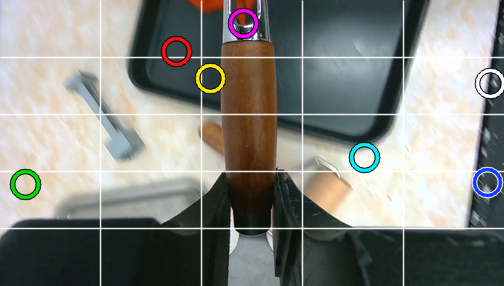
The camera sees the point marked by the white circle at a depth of twenty-eight centimetres.
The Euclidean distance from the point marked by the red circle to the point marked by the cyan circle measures twenty-eight centimetres.
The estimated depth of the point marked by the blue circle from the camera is twenty-eight centimetres.
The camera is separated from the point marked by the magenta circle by ten centimetres.
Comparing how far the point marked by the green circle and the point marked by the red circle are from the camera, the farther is the point marked by the green circle.
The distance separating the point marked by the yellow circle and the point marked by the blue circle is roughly thirty-five centimetres.
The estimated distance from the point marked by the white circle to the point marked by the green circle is sixty-six centimetres.
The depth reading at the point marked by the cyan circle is thirty-one centimetres.
